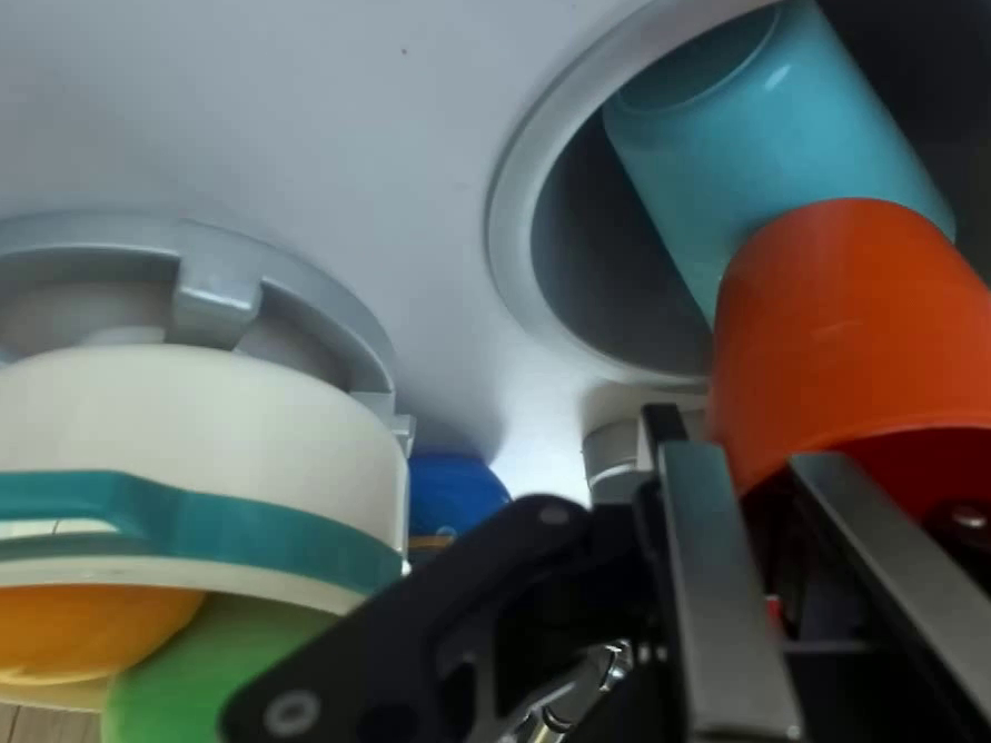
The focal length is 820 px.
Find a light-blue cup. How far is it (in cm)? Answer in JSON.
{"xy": [752, 129], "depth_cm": 18.5}
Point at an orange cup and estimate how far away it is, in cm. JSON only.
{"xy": [880, 366], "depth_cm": 14.2}
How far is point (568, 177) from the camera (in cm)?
20.5
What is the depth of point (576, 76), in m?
0.167
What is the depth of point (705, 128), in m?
0.187
